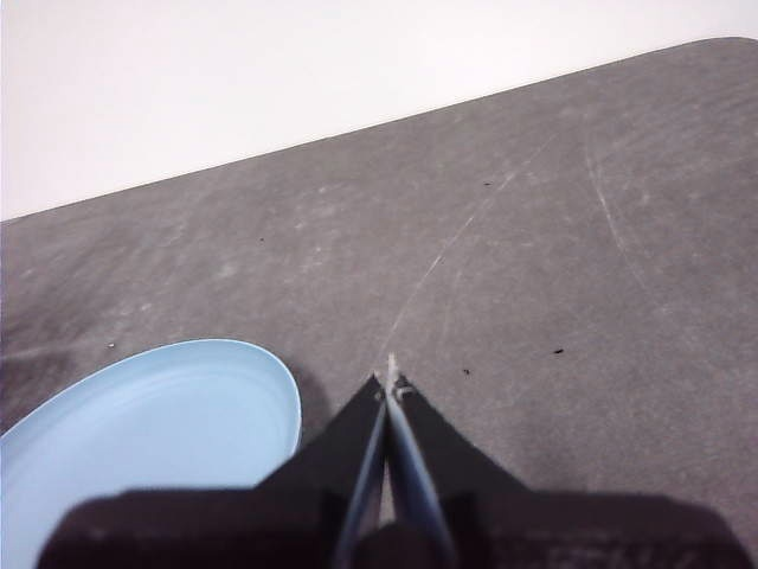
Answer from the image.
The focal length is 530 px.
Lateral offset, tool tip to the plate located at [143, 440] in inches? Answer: 5.7 inches left
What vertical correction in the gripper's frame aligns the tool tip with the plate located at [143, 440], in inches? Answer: 5.1 inches down
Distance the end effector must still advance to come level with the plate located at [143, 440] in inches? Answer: ~5.8 inches
